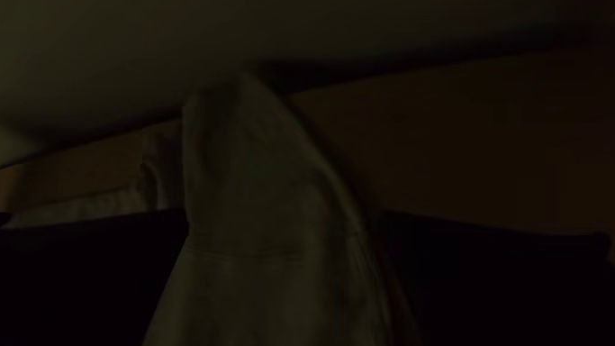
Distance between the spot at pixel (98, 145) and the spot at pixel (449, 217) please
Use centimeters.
The distance separating the spot at pixel (98, 145) and the spot at pixel (449, 217) is roughly 38.9 centimeters.
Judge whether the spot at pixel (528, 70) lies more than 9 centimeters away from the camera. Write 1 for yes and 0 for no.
1
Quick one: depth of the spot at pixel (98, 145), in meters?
The spot at pixel (98, 145) is at a depth of 0.326 meters.
